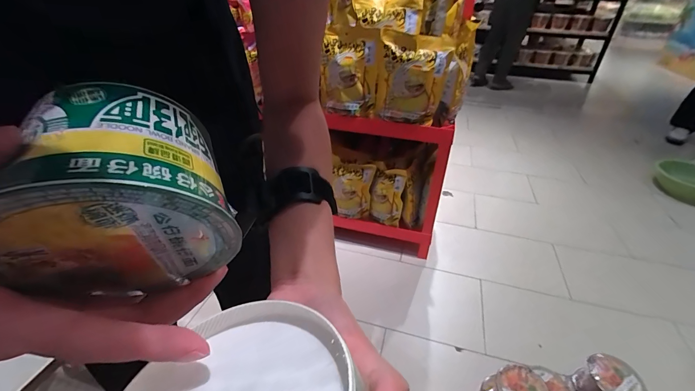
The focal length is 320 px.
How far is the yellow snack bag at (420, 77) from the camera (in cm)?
94.3
